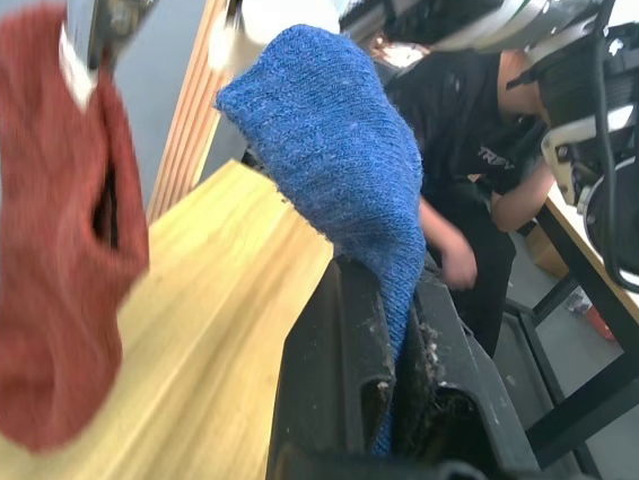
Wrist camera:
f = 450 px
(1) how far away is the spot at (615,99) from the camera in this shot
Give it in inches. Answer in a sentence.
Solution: Relative to the camera, the spot at (615,99) sits at a depth of 8.7 in.
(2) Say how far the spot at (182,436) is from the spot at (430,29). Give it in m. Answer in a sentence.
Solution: The vector from the spot at (182,436) to the spot at (430,29) has a length of 0.292 m.
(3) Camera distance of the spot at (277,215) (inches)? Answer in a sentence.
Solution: The camera sees the spot at (277,215) at a depth of 24.3 in.
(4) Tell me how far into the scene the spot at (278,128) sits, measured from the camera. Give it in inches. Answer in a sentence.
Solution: From where the picture was taken, the spot at (278,128) is about 3.2 in away.
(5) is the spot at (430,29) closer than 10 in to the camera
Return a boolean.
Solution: True
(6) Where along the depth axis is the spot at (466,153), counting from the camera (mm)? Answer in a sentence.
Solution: In this image, the depth of the spot at (466,153) is roughly 932 mm.
